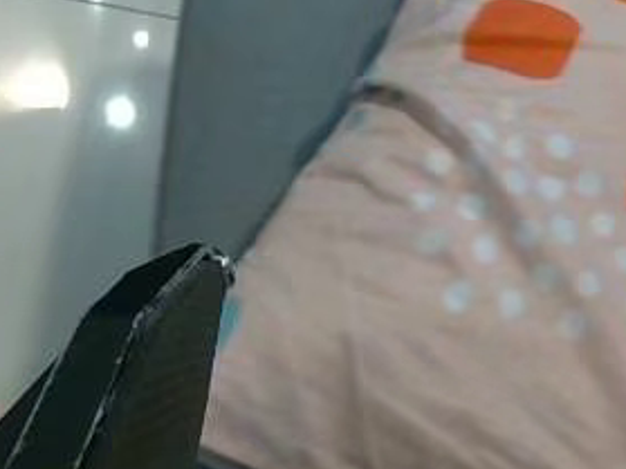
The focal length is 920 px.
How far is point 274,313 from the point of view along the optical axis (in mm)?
433

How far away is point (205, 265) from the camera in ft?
0.361

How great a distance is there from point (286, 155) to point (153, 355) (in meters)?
0.497

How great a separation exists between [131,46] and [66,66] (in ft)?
0.257

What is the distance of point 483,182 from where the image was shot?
0.441 meters

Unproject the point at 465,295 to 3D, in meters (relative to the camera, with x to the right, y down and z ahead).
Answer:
(0.070, 0.028, 0.420)

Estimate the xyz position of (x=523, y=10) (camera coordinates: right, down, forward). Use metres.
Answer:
(0.117, -0.125, 0.500)

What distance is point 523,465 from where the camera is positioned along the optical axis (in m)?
0.402

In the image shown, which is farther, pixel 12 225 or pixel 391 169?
pixel 12 225

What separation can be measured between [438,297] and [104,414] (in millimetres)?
348

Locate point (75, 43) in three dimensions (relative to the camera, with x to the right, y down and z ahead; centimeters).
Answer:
(-27.6, -22.5, 112.1)

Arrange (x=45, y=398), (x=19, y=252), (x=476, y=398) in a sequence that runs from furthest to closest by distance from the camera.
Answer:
(x=19, y=252) > (x=476, y=398) > (x=45, y=398)

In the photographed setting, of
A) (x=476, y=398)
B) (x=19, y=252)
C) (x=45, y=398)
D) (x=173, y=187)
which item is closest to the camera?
(x=45, y=398)

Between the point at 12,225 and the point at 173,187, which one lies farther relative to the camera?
the point at 12,225

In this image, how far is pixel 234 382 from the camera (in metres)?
0.425

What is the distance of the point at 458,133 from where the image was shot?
0.452 meters

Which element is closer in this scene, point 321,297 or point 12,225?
point 321,297

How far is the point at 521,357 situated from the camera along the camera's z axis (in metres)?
0.409

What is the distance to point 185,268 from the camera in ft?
0.349

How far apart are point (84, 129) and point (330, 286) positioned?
0.698 metres

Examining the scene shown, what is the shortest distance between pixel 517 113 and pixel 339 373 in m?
0.160

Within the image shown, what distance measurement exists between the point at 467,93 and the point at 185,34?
26.9 centimetres

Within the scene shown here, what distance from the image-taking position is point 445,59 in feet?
1.625
